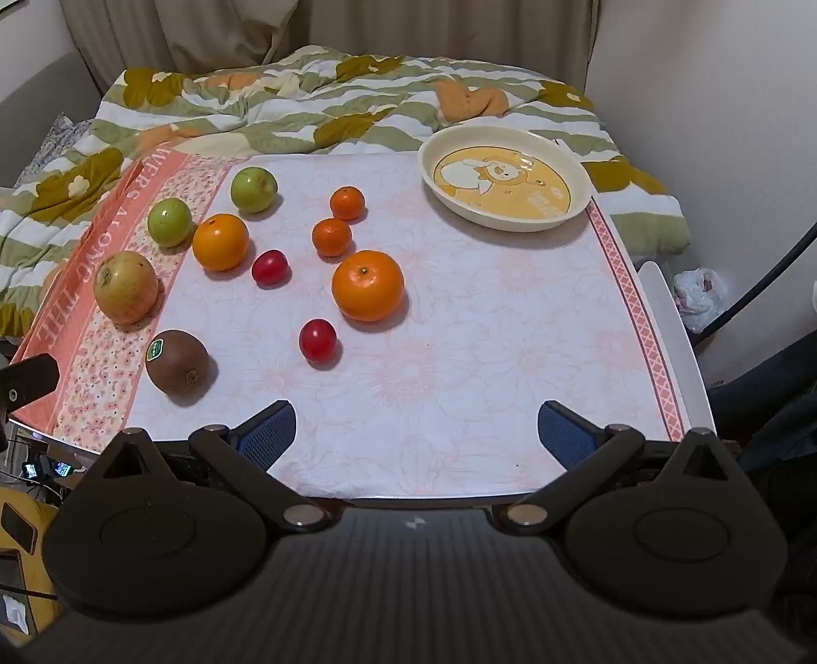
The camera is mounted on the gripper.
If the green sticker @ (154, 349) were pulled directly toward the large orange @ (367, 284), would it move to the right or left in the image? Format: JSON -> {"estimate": "right"}
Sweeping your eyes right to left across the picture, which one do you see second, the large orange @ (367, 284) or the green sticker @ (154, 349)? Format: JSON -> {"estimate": "the green sticker"}
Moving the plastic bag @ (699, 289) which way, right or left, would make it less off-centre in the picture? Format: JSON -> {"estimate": "left"}
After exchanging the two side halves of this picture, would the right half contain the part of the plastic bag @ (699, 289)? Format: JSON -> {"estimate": "no"}
